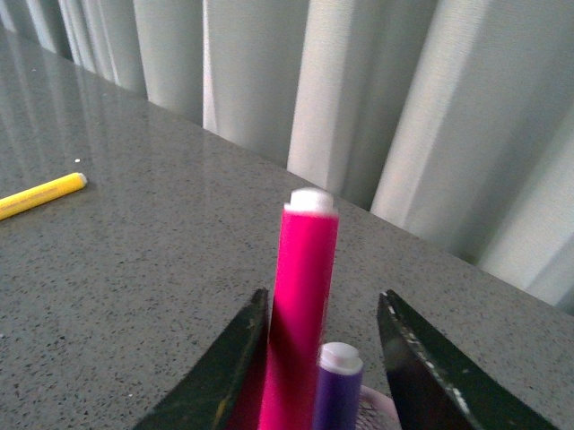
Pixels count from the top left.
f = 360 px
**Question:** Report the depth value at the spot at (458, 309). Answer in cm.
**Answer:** 29 centimeters, roughly.

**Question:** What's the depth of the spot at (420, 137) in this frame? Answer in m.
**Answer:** The spot at (420, 137) sits about 0.31 meters away.

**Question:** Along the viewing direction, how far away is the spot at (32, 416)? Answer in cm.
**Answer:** Maybe 19 centimeters.

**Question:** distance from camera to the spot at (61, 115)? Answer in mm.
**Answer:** Around 491 millimeters.

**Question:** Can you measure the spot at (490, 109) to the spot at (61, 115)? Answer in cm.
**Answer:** My estimate is 52 centimeters.

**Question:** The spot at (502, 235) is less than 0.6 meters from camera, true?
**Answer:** Yes.

